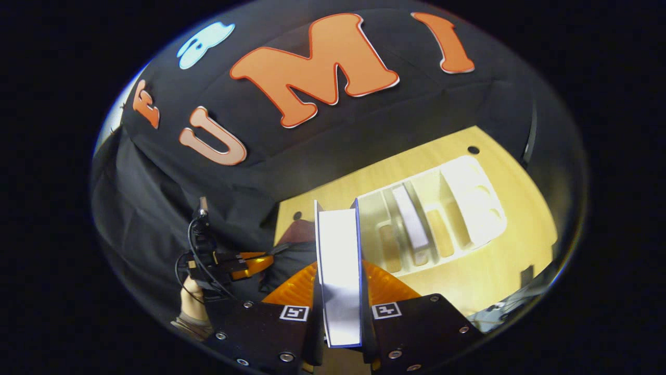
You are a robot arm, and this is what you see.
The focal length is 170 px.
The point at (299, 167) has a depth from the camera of 65.5 cm.
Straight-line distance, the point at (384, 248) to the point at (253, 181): 60.4 cm.
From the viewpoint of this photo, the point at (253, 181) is 67.5 cm away.
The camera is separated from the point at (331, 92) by 37.2 cm.
